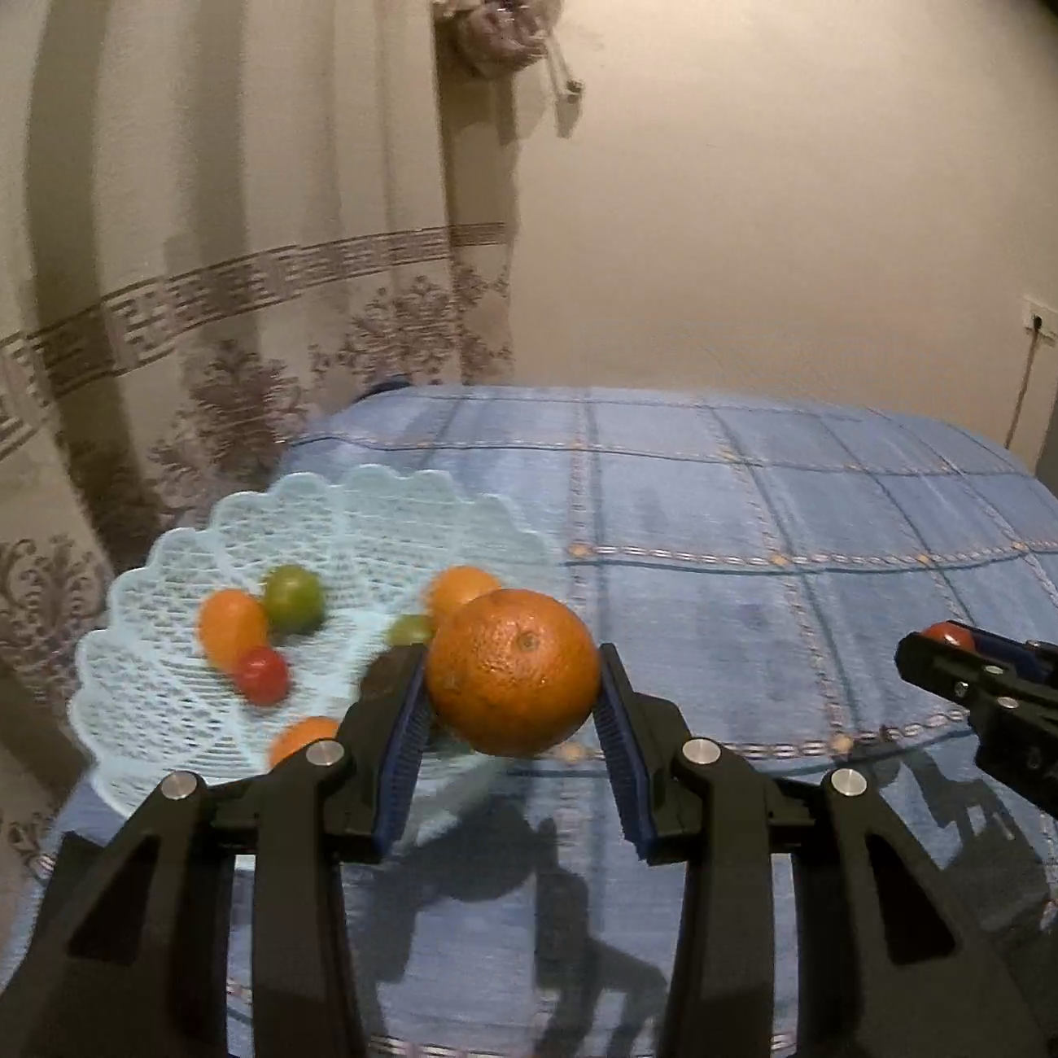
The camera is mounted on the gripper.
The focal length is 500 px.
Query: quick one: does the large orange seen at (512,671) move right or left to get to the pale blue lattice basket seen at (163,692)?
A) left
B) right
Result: A)
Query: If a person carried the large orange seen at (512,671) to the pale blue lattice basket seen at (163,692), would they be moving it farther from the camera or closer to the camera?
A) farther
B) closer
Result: A)
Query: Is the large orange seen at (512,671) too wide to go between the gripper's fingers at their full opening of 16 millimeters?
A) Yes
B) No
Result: A)
